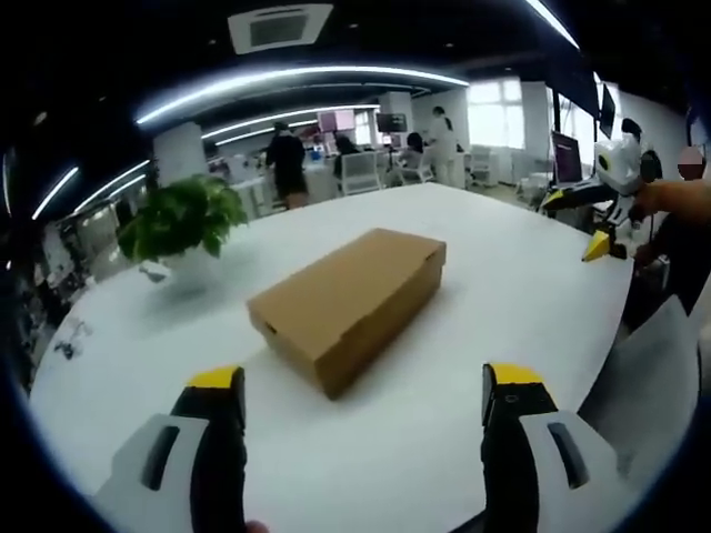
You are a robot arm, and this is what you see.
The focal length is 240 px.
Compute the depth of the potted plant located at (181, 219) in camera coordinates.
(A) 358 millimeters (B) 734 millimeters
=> A
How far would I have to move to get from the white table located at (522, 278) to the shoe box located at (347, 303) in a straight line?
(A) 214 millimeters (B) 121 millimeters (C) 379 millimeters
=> C
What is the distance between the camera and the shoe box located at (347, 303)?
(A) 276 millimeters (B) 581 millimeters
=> A
